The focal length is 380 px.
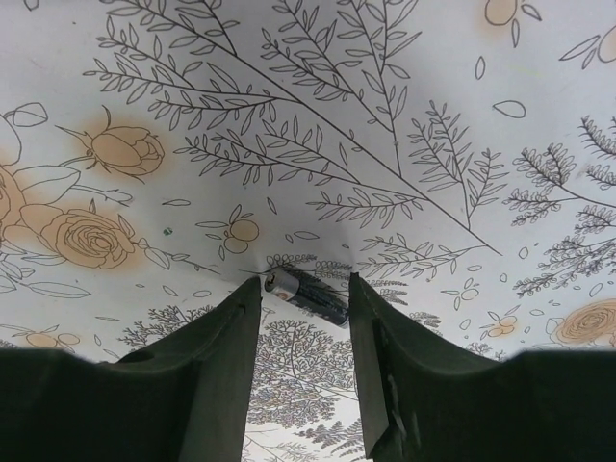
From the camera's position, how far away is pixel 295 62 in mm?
96

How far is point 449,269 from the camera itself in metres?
0.157

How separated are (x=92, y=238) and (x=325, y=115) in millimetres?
87

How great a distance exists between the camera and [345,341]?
18.4 cm

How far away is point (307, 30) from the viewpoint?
92 mm

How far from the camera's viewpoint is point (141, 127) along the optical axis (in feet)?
0.339

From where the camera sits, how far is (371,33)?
0.308 feet

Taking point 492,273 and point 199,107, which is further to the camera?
point 492,273

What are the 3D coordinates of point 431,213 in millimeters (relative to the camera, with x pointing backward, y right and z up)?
(-136, 44, 8)

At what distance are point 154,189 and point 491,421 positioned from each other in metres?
0.108

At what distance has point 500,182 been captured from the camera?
13.0 cm

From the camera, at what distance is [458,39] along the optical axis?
0.318 ft

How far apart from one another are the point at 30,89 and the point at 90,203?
0.117 feet

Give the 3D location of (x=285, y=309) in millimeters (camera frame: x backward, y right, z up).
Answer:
(-163, -10, -32)

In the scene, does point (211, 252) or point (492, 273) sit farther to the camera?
point (492, 273)

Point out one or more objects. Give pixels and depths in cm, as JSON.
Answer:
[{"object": "floral tablecloth", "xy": [384, 115], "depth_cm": 10.9}]

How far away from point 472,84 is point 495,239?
2.64 inches

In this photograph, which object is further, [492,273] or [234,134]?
[492,273]
